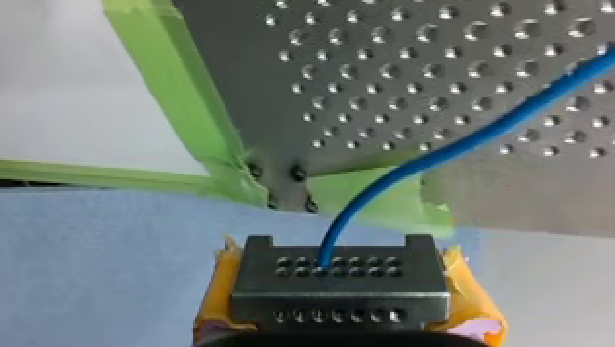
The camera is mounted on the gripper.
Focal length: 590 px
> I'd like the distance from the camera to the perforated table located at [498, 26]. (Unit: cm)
~24.3 centimeters
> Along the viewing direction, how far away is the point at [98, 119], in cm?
~38.9 centimeters
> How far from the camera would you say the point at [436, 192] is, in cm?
~33.9 centimeters
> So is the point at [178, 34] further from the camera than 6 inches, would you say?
Yes
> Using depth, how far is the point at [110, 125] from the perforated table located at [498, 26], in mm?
~257 millimeters
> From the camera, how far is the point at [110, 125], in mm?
~390 millimeters
